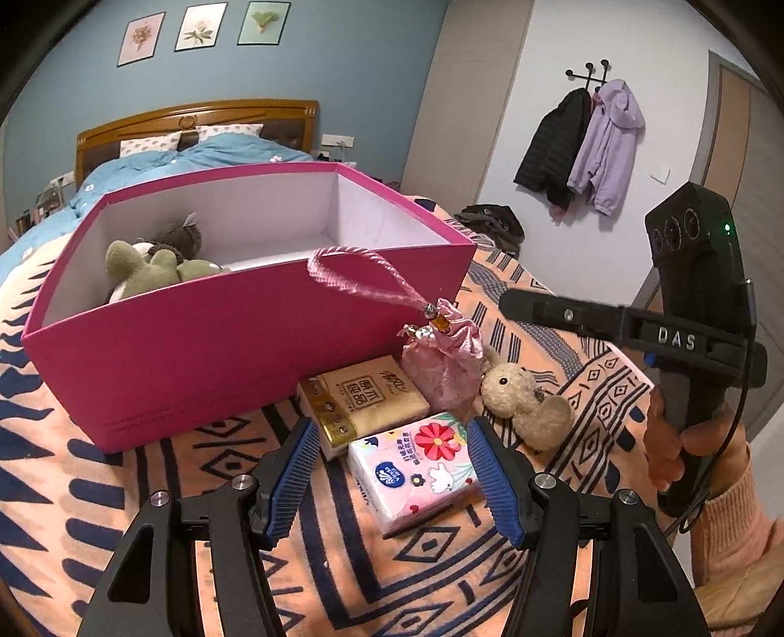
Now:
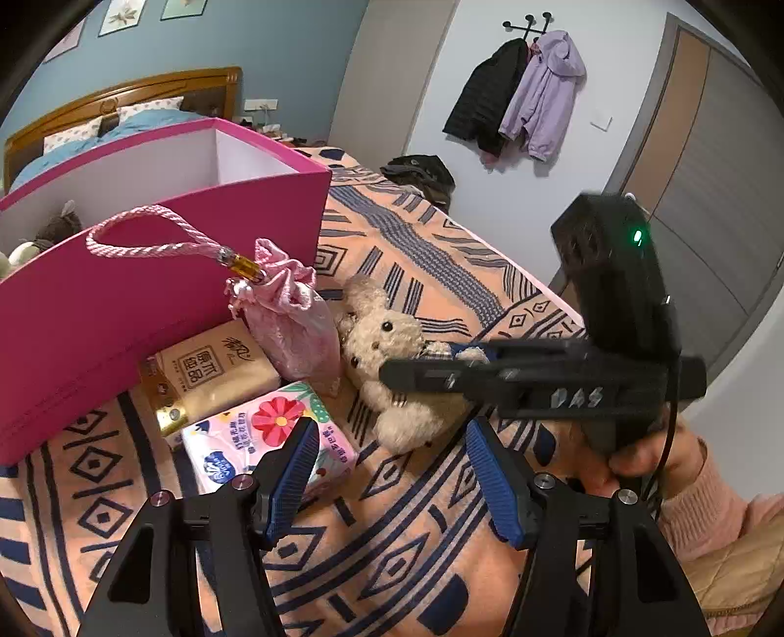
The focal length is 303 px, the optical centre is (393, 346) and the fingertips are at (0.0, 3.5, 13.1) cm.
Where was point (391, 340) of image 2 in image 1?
[517, 385]
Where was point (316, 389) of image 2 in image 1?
[458, 419]
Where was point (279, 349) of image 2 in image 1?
[436, 385]
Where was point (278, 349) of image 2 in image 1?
[433, 385]
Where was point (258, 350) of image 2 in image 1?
[410, 383]
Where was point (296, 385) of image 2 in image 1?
[445, 414]
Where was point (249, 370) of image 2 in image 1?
[406, 399]
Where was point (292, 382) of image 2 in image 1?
[441, 412]
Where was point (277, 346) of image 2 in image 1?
[433, 382]
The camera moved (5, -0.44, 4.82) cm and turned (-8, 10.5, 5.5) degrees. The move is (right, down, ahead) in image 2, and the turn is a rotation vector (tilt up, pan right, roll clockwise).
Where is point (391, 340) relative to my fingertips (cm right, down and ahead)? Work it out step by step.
Match in image 1: (517, 385)
Lens distortion: too large to triangulate
Depth by eye ≈ 16.3 cm
Right of the camera = (x − centre x) × depth ÷ focal length = (391 − 393) × 16.3 ÷ 303 = -0.1 cm
Down from the camera = (y − centre y) × depth ÷ focal length = (340 − 346) × 16.3 ÷ 303 = -0.3 cm
Offset = (right, down, depth) − fingertips = (-0.1, -0.3, 16.3) − (0.0, 3.5, 13.1) = (-0.1, -3.8, 3.2) cm
Between the fingers? no
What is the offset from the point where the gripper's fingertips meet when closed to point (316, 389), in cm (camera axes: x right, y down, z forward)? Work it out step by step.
Match in image 1: (458, 419)
Lens distortion: small
With the camera's turn undone = (458, 419) rotated by (8, -10.5, -5.5) degrees = (405, 371)
Shift in x = 405 − 316 = 89 px
Pixels from centre = 405 − 393 = 12 px
Depth = (focal length × move right − pixels from centre × move ahead) ÷ shift = (303 × 5 − 12 × 4.82) ÷ 89 = (1515 − 57.84) ÷ 89 = 1457.16 ÷ 89 = 16.4 cm
Right of the camera ≈ -4.3 cm
Down from the camera ≈ 2.4 cm
Offset = (right, down, depth) − fingertips = (-4.3, 2.4, 16.4) − (0.0, 3.5, 13.1) = (-4.3, -1.1, 3.3) cm
Between the fingers? no
